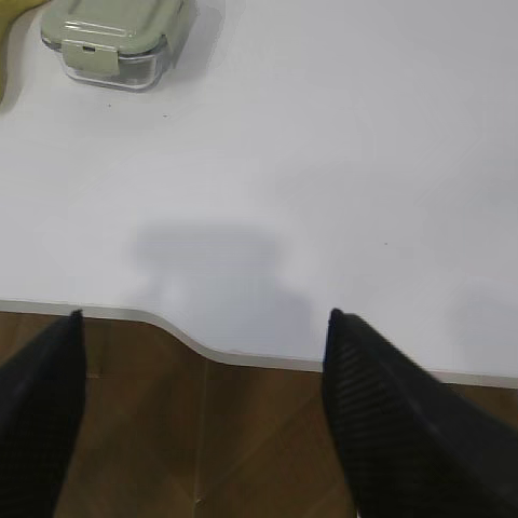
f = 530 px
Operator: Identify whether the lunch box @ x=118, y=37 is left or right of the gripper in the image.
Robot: left
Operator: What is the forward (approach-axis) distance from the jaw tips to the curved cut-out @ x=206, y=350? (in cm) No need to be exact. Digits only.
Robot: 18
